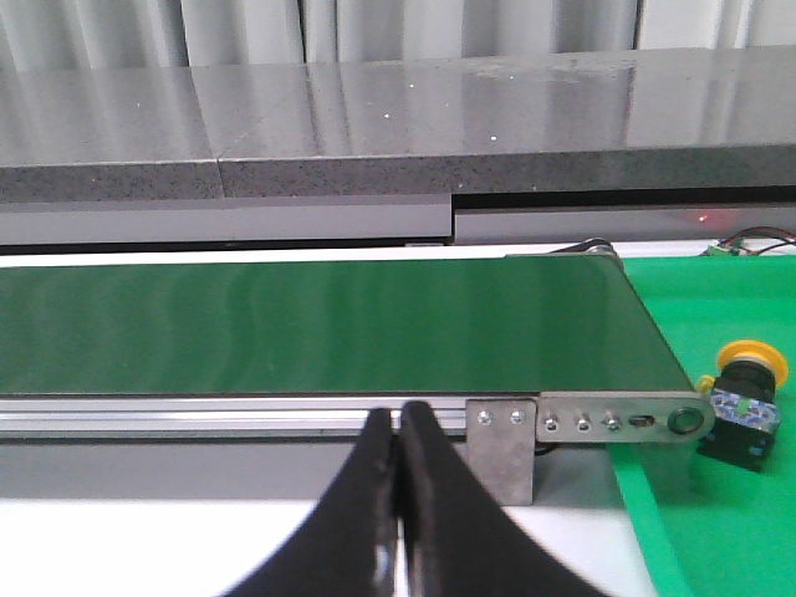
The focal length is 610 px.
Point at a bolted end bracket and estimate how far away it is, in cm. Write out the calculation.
Position in the image: (501, 425)
Opposite edges: (467, 452), (534, 452)
Span in pixels = 534 − 467 = 67 px
Physical span ≈ 3.3 cm
Distance = focal length × physical span / span in pixels = 610 × 3.3 / 67 = 30.0 cm
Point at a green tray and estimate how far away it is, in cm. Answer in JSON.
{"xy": [714, 521], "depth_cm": 30.7}
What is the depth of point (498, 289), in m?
0.388
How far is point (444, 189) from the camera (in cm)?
57.8
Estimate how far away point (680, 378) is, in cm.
29.9
